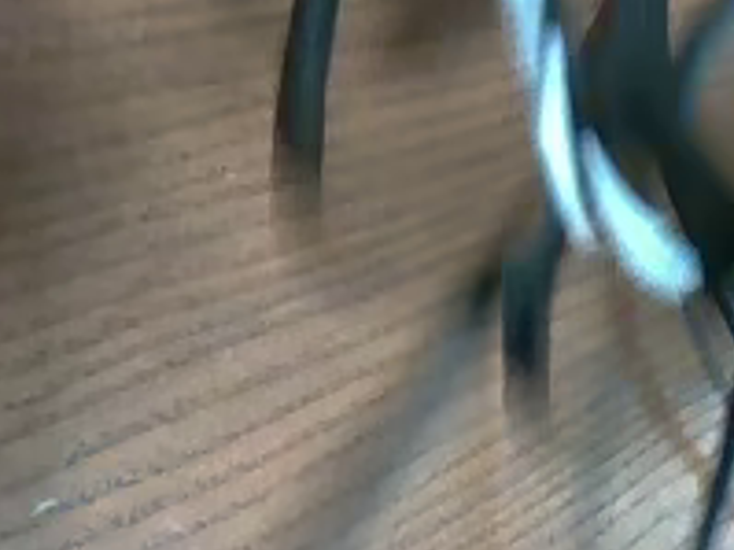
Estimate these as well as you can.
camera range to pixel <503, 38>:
8.0 inches
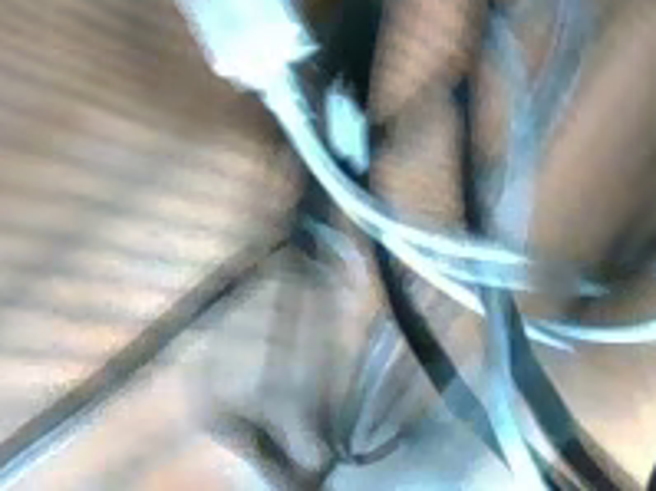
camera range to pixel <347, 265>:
11.8 inches
